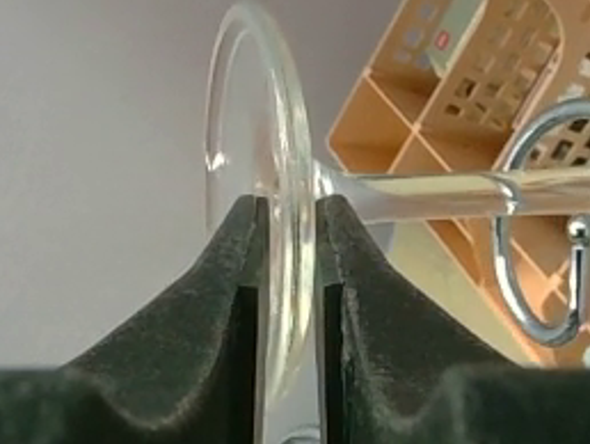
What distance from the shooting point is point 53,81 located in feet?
2.063

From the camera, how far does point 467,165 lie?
58.9 cm

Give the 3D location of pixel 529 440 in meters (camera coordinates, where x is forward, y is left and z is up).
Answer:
(0.035, -0.009, -0.008)

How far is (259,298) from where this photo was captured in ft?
0.376

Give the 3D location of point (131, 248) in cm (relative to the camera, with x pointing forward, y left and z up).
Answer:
(69.4, 12.5, -1.9)

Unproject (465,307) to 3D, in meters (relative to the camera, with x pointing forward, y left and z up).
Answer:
(0.657, -0.122, -0.060)

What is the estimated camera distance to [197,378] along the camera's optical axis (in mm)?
77

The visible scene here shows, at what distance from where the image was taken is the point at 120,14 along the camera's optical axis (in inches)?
25.06

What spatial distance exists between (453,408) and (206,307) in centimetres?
6.1

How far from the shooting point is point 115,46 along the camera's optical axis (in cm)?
64.2

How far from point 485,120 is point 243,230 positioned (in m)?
0.513

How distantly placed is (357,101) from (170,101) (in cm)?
14.1

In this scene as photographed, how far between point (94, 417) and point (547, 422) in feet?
0.064

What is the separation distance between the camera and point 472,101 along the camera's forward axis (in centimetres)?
60.5

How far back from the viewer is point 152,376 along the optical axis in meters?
0.080

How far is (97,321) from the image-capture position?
2.289 feet
